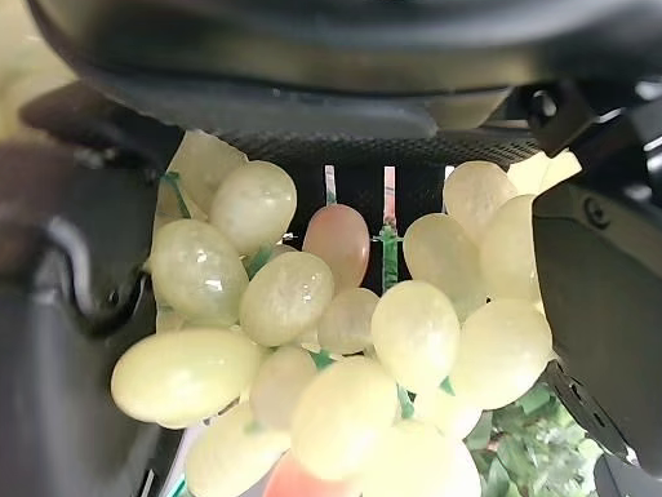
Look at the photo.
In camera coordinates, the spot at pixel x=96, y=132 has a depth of 7.6 centimetres.
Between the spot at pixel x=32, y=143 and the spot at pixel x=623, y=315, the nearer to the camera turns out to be the spot at pixel x=623, y=315.
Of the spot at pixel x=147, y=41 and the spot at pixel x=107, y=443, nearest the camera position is the spot at pixel x=147, y=41.
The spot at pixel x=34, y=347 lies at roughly 7.2 centimetres from the camera.
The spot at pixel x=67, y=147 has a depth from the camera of 7.6 centimetres.
